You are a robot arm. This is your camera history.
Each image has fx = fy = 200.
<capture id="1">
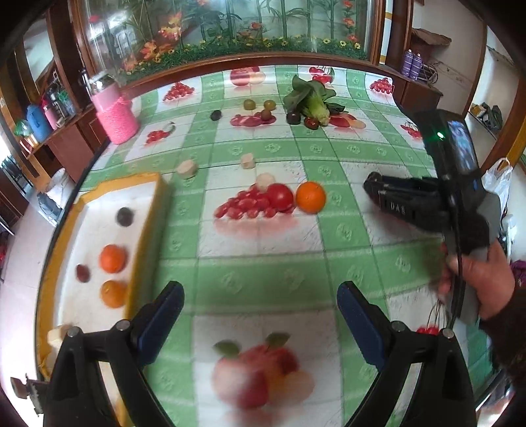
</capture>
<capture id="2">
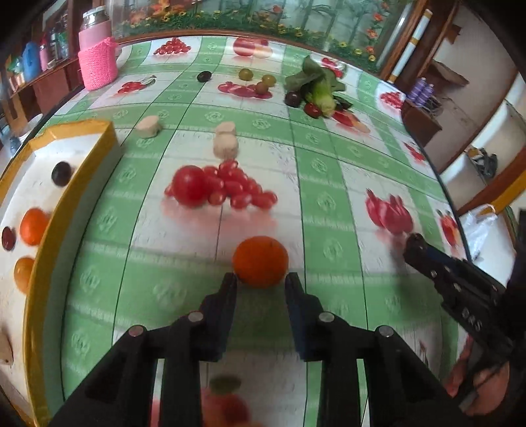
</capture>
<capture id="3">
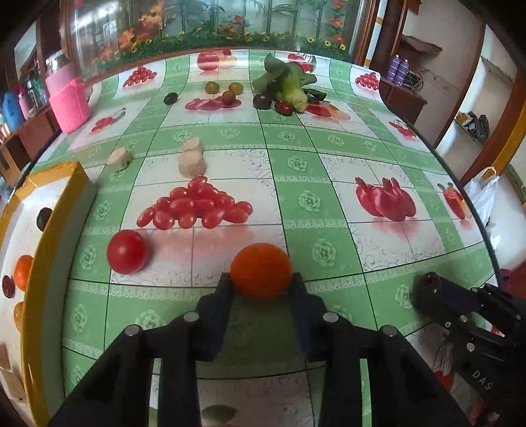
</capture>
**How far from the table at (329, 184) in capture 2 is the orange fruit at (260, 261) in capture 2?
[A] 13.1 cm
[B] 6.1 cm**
A

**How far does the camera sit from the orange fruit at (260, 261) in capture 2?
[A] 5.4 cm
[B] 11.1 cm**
B

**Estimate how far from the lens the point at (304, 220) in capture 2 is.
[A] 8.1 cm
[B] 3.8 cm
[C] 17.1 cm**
C

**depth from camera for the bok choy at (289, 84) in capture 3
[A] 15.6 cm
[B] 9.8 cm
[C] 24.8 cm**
C

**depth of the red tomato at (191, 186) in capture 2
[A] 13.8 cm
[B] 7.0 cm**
A

